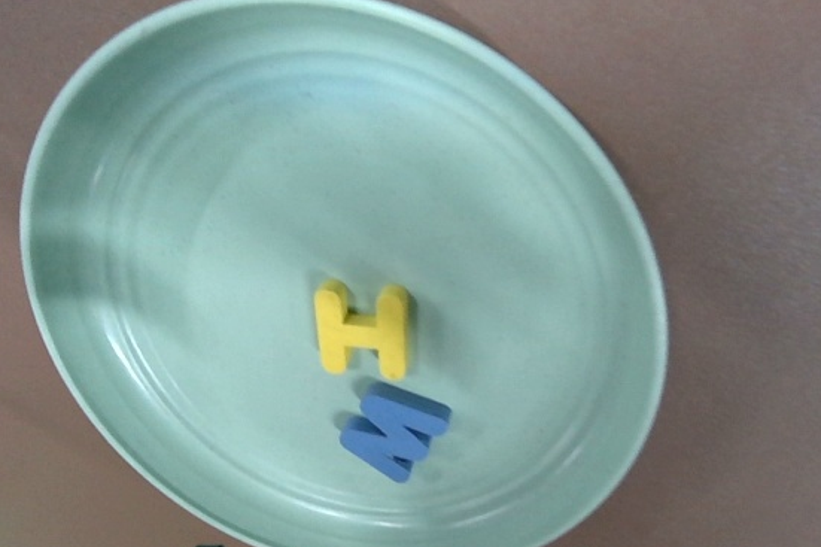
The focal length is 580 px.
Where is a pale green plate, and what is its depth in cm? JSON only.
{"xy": [146, 161], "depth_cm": 17.2}
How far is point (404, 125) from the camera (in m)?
0.159
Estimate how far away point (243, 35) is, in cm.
14.3
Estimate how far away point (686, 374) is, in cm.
19.1
